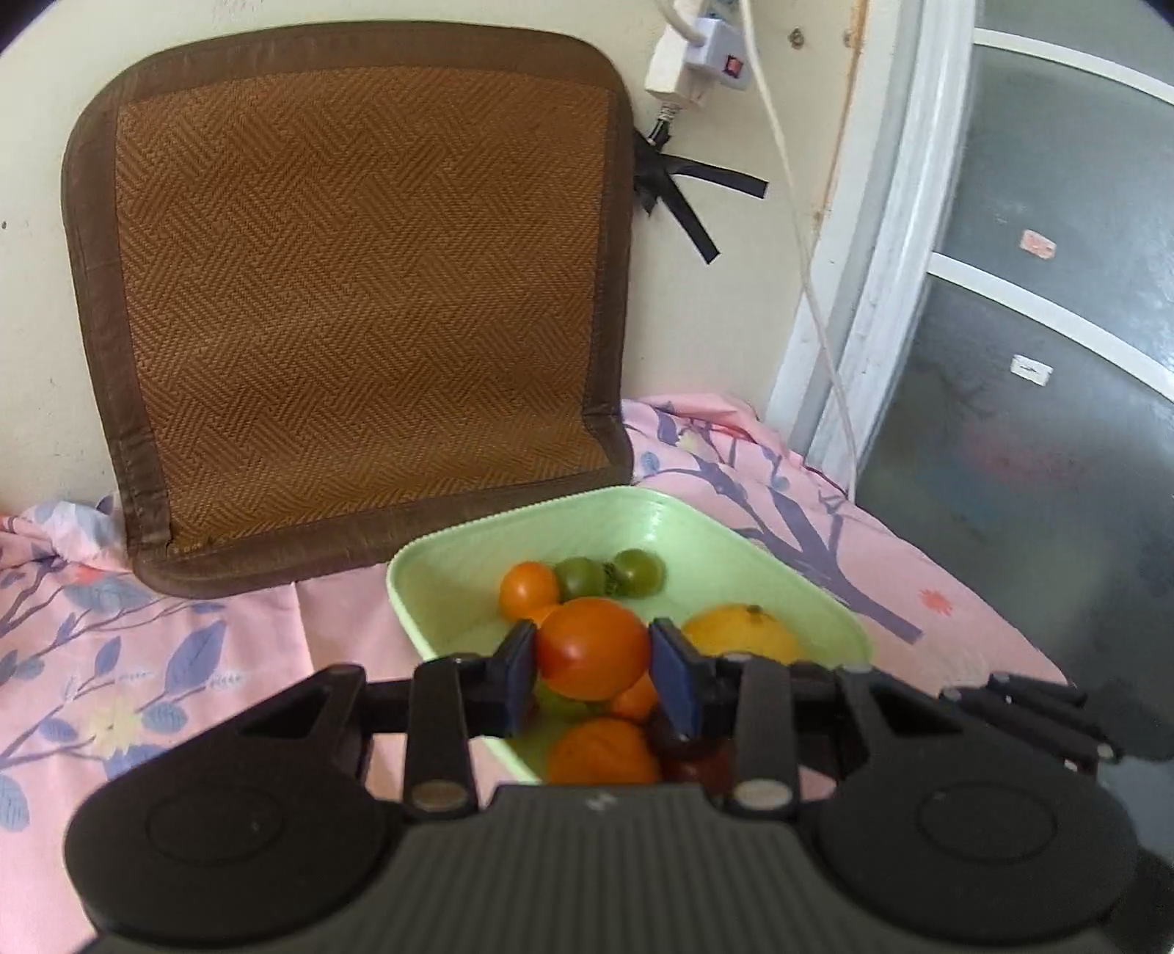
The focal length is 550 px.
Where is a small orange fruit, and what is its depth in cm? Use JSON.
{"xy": [529, 589], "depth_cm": 24.9}
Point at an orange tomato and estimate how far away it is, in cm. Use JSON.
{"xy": [593, 648], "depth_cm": 13.6}
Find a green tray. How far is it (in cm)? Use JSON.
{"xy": [793, 580], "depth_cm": 26.0}
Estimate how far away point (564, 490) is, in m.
0.395
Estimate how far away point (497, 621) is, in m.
0.270
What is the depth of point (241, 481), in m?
0.305
